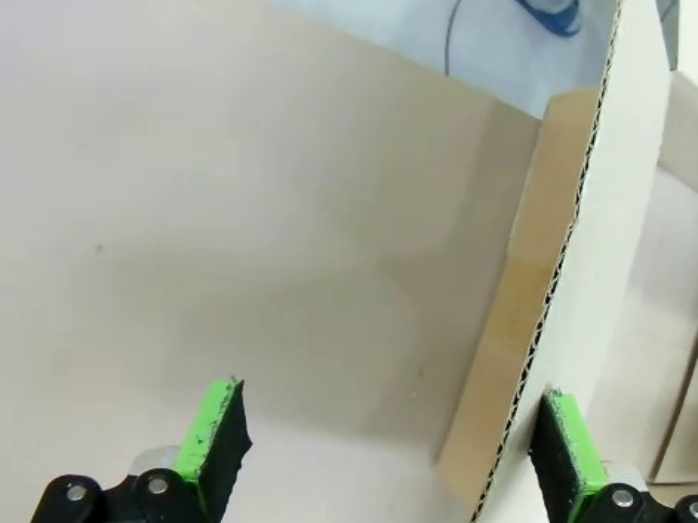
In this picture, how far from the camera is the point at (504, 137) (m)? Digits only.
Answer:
0.314
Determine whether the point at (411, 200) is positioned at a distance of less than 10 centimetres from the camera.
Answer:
no
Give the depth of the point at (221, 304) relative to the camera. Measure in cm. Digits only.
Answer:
27.4
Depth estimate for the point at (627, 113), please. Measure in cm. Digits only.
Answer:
14.3
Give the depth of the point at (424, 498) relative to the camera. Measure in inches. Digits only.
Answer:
12.8
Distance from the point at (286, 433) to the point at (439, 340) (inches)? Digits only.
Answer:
4.1
